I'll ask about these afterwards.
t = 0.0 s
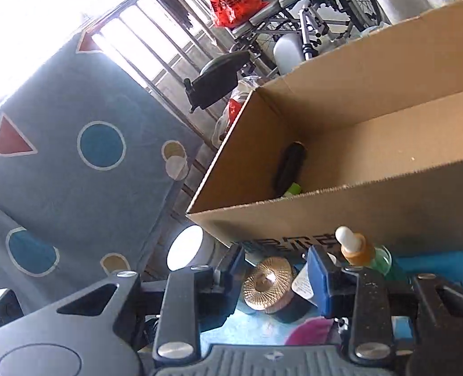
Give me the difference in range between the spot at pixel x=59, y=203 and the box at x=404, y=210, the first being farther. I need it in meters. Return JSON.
{"value_m": 1.02}
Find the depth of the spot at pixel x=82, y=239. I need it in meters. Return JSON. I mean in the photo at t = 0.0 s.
{"value_m": 1.28}
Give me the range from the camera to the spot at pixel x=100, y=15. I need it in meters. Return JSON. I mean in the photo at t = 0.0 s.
{"value_m": 1.47}
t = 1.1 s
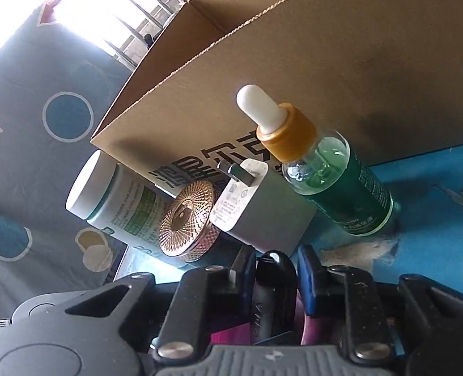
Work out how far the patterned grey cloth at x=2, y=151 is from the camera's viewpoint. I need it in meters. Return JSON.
{"value_m": 1.07}
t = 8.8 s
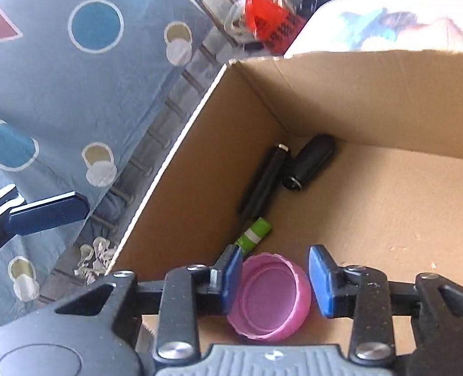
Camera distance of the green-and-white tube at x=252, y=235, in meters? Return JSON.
{"value_m": 0.32}
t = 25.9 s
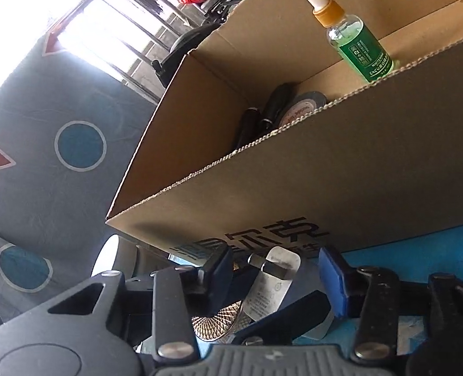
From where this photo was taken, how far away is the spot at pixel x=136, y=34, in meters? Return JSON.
{"value_m": 1.62}
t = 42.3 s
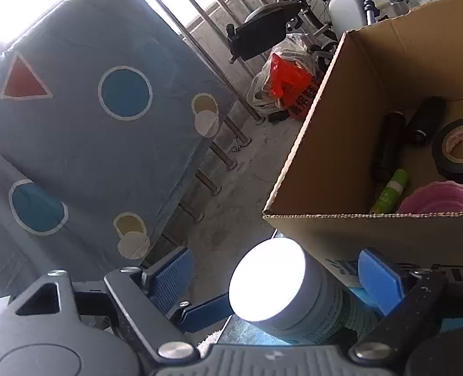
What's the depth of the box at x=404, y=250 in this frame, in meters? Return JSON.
{"value_m": 0.16}
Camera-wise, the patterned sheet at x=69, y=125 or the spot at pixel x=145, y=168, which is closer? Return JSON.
{"value": "patterned sheet at x=69, y=125"}
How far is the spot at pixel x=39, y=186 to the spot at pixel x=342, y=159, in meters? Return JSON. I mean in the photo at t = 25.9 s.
{"value_m": 1.31}
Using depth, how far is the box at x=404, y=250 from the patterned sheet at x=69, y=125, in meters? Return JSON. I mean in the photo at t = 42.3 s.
{"value_m": 1.19}
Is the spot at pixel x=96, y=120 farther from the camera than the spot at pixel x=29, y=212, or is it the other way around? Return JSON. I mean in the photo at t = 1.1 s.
{"value": "spot at pixel x=96, y=120"}
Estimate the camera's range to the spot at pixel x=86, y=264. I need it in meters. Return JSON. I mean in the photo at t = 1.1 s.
{"value_m": 1.25}
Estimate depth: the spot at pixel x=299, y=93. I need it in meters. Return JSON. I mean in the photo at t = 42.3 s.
{"value_m": 1.32}
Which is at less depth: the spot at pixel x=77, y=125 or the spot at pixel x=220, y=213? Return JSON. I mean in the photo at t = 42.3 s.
{"value": "spot at pixel x=77, y=125"}
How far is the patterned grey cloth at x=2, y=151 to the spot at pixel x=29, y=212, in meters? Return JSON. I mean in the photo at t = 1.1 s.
{"value_m": 0.26}
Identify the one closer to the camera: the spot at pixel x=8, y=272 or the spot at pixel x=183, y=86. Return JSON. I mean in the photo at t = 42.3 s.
{"value": "spot at pixel x=8, y=272"}
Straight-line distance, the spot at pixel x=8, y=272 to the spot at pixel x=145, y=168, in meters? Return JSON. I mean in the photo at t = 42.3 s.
{"value_m": 0.67}
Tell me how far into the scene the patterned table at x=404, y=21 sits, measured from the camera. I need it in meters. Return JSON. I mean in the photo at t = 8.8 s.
{"value_m": 0.35}
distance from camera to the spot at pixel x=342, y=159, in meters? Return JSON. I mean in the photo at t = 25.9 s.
{"value_m": 0.12}
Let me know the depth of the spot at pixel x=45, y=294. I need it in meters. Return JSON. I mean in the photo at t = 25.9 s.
{"value_m": 1.08}
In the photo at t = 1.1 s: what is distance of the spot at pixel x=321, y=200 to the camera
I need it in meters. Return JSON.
{"value_m": 0.15}
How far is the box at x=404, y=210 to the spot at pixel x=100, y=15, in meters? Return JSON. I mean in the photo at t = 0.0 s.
{"value_m": 1.74}
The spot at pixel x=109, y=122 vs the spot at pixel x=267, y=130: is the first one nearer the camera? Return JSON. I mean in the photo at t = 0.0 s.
{"value": false}
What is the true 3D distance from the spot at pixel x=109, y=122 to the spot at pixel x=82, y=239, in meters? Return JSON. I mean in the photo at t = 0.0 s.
{"value_m": 0.53}
